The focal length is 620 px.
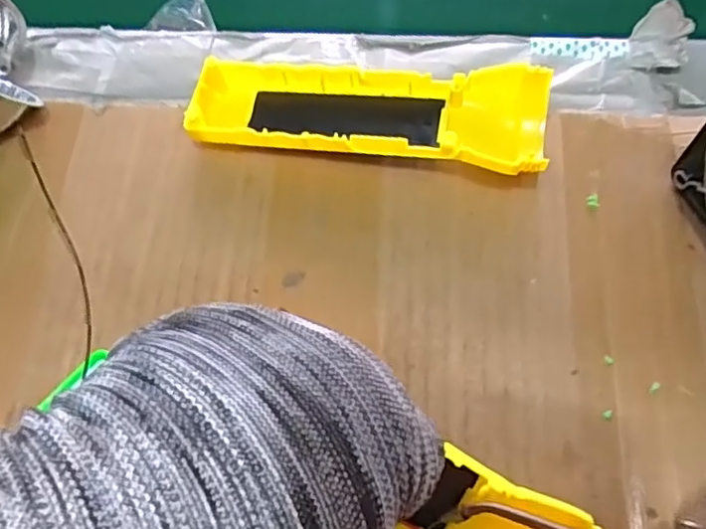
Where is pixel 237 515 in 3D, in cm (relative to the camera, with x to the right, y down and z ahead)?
(-2.3, 4.9, 12.1)

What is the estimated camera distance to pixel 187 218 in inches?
11.21

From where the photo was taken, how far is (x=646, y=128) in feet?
0.954

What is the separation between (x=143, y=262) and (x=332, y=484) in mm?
181

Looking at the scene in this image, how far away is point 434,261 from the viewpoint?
270 mm

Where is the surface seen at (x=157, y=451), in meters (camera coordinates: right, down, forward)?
(-0.040, 0.038, 0.126)

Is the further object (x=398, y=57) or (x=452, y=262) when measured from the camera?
(x=398, y=57)

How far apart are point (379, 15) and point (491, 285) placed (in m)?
0.321

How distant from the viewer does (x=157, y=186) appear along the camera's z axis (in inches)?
11.57

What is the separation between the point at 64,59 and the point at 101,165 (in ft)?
0.253

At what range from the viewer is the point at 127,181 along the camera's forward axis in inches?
11.61

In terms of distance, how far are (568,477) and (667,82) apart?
7.91 inches

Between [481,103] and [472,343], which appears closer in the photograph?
[472,343]

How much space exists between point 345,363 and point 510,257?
0.144 m

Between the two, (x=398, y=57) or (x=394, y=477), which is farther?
(x=398, y=57)

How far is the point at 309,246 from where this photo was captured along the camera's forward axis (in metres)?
0.275

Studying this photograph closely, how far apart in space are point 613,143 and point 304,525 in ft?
0.777

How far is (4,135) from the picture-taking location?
0.305 meters

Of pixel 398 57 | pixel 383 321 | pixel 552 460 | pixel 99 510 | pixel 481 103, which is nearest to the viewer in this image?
pixel 99 510

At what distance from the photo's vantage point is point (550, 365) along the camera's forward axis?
0.248 metres

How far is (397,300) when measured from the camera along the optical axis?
10.33 inches

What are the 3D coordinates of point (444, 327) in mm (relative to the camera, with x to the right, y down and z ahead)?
(38, 26, 257)

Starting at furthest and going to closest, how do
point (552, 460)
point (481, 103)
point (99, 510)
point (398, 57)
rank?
point (398, 57) → point (481, 103) → point (552, 460) → point (99, 510)
